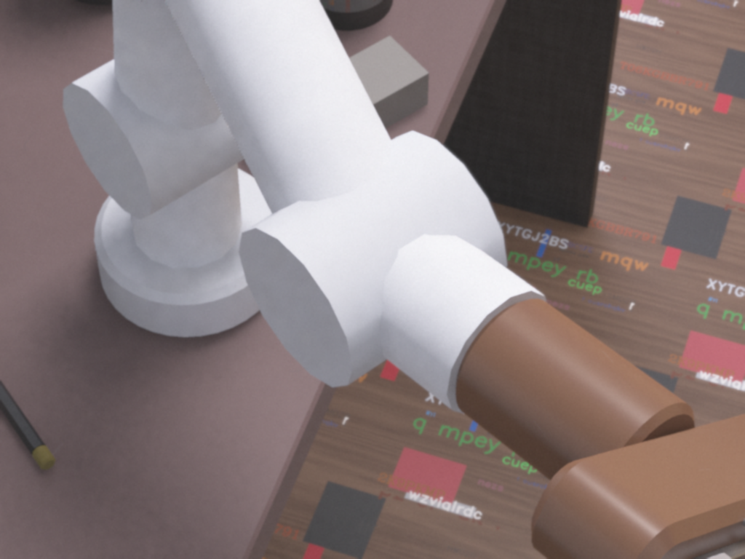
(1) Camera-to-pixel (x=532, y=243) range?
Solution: From the viewpoint of this photo, pixel (x=532, y=243) is 1.89 m away.
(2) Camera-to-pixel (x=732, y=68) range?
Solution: From the viewpoint of this photo, pixel (x=732, y=68) is 2.02 m away.
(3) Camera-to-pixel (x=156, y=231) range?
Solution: From the viewpoint of this photo, pixel (x=156, y=231) is 1.02 m away.
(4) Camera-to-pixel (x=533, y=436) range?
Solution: From the viewpoint of this photo, pixel (x=533, y=436) is 0.75 m away.
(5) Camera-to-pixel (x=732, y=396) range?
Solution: From the viewpoint of this photo, pixel (x=732, y=396) is 1.79 m away.
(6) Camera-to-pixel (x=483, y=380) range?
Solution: From the viewpoint of this photo, pixel (x=483, y=380) is 0.76 m away.
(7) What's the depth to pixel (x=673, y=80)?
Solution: From the lens, pixel (x=673, y=80) is about 2.01 m away.
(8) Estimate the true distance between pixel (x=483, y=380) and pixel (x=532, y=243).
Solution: Pixel (x=532, y=243) lies at a distance from pixel (x=483, y=380) of about 1.13 m.
